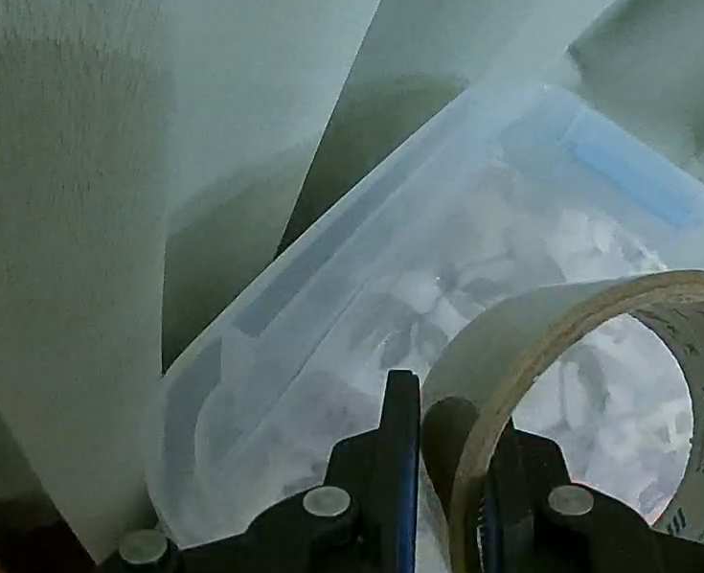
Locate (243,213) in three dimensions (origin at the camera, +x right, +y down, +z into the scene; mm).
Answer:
(-64, -42, 341)

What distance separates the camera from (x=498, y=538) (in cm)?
7.5

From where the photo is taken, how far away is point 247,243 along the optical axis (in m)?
0.372

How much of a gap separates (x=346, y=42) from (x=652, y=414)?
1.090 feet

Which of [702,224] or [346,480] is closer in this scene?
[346,480]

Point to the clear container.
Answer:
(345, 269)

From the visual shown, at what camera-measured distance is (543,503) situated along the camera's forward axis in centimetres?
7.7

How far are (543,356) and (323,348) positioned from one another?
271mm

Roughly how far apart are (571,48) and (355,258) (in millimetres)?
349

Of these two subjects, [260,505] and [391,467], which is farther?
[260,505]

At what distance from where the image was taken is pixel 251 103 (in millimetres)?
270

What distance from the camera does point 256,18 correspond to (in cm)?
22.6

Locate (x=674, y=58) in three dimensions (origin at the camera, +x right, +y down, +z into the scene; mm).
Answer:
(248, -176, 382)

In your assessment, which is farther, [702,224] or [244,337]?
[702,224]

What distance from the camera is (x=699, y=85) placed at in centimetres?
37.9

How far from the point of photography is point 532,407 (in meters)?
0.366

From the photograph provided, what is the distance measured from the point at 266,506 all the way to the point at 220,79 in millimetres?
205

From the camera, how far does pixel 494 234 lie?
46.2 centimetres

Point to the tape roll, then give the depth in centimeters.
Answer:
[642,442], 36.8 centimeters
